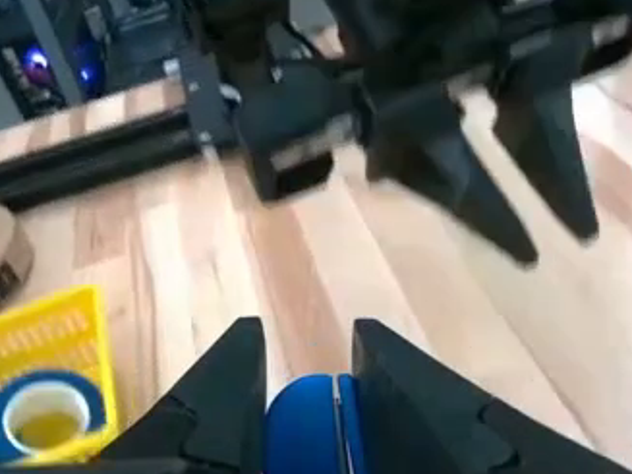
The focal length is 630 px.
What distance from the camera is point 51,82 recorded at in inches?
87.16

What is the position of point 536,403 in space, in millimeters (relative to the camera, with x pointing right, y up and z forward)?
(106, -81, 315)

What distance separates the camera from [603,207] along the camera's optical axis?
1.346 ft

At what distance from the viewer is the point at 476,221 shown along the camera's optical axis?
24.6 centimetres

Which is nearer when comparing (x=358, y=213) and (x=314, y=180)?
(x=314, y=180)

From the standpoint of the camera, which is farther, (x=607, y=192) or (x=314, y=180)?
(x=607, y=192)

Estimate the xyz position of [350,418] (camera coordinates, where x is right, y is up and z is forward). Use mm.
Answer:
(5, -26, 91)

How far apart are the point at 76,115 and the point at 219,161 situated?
9.06 inches

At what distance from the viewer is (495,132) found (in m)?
0.29

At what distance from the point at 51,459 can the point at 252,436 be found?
24.8 centimetres

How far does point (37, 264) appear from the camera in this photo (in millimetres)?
479

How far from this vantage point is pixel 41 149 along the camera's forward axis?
1.912ft

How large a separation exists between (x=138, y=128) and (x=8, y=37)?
77.44 inches

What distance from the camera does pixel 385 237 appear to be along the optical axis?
0.43 m

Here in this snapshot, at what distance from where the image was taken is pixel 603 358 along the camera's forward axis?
0.33 metres

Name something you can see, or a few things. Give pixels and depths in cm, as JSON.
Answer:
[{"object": "small blue stapler", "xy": [308, 463], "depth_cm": 8.7}]

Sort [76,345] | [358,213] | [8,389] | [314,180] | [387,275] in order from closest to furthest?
[314,180]
[8,389]
[76,345]
[387,275]
[358,213]

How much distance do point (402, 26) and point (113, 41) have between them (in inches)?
106.02
